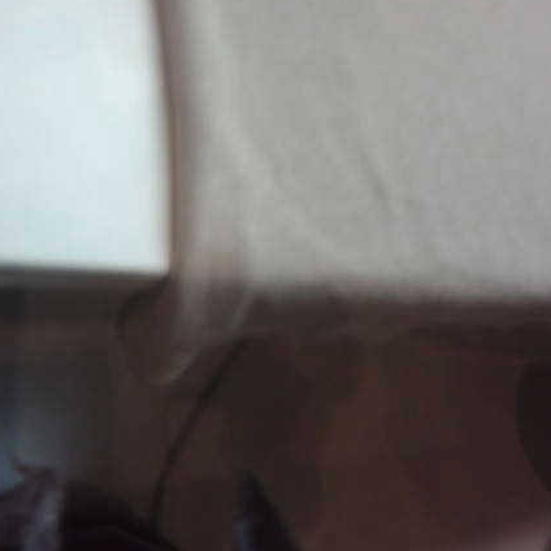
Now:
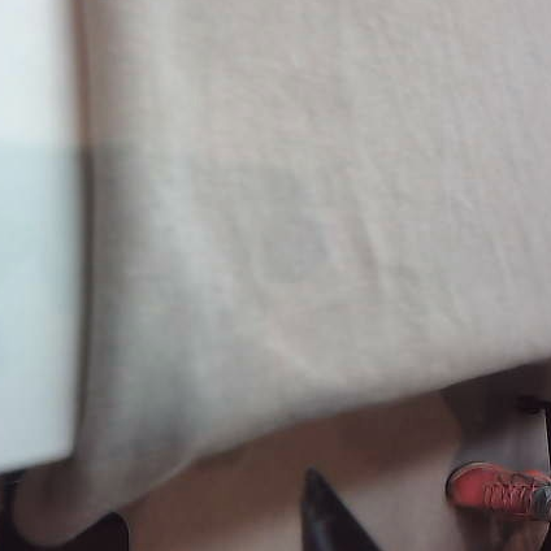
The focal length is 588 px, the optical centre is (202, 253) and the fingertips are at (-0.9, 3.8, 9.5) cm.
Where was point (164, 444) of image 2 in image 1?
[230, 274]
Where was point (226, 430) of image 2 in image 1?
[274, 279]
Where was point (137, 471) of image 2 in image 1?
[212, 295]
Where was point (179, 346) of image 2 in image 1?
[235, 209]
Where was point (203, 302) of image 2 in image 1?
[250, 185]
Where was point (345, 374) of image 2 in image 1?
[366, 265]
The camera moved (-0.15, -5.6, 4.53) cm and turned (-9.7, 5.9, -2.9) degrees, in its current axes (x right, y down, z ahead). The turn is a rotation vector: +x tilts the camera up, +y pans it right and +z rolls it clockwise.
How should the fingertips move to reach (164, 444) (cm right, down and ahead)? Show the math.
In image 1: (230, 274)
Lens distortion: small
Corrected for the turn = (230, 274) rotated by (9.7, -5.9, 2.9) degrees = (171, 174)
Parallax in y = 174 − 444 = -270 px
Pixels from centre = 174 − 253 = -79 px
Depth = (focal length × move down − pixels from centre × move ahead) / parallax = (588 × (-5.6) − (-79) × 4.53) / (-270) = (-3292.8 − (-357.87)) / (-270) = -2934.93 / (-270) = 10.9 cm
Right of the camera = (x − centre x) × depth / focal length = (164 − 202) × 10.9 / 588 = -0.7 cm
Down from the camera = (y − centre y) × depth / focal length = (444 − 253) × 10.9 / 588 = 3.5 cm
Offset = (right, down, depth) − fingertips = (-0.7, 3.5, 10.9) − (-0.9, 3.8, 9.5) = (0.2, -0.3, 1.4) cm
Would the fingertips close on that exact spot? maybe
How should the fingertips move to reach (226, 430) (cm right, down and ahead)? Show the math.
In image 1: (274, 279)
Lens distortion: small
Corrected for the turn = (274, 279) rotated by (9.7, -5.9, 2.9) degrees = (214, 181)
Parallax in y = 181 − 430 = -249 px
Pixels from centre = 181 − 253 = -72 px
Depth = (focal length × move down − pixels from centre × move ahead) / parallax = (588 × (-5.6) − (-72) × 4.53) / (-249) = (-3292.8 − (-326.16)) / (-249) = -2966.64 / (-249) = 11.9 cm
Right of the camera = (x − centre x) × depth / focal length = (226 − 202) × 11.9 / 588 = 0.5 cm
Down from the camera = (y − centre y) × depth / focal length = (430 − 253) × 11.9 / 588 = 3.6 cm
Offset = (right, down, depth) − fingertips = (0.5, 3.6, 11.9) − (-0.9, 3.8, 9.5) = (1.4, -0.2, 2.4) cm
Would the fingertips close on that exact spot? no
